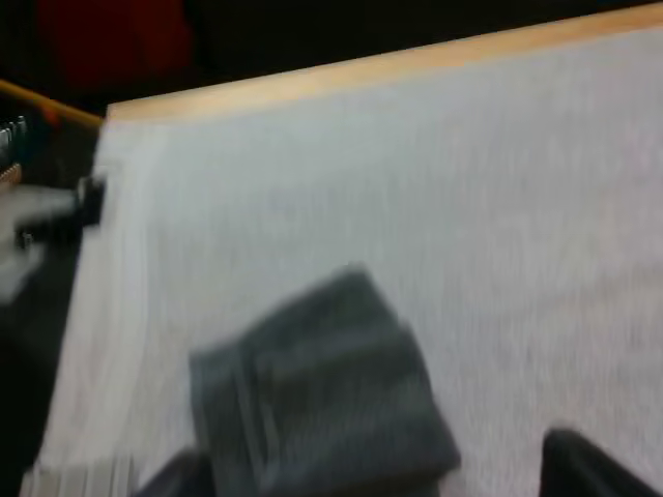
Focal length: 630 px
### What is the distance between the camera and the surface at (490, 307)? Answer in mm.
Approximately 480 millimetres.

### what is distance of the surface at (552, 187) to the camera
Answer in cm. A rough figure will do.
55 centimetres.

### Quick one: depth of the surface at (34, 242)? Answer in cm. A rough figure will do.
The camera is 58 centimetres from the surface at (34, 242).

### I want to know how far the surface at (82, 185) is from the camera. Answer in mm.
621 millimetres from the camera.

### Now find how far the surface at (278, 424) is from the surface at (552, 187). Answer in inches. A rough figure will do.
~12 inches

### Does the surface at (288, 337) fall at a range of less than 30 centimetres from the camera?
no

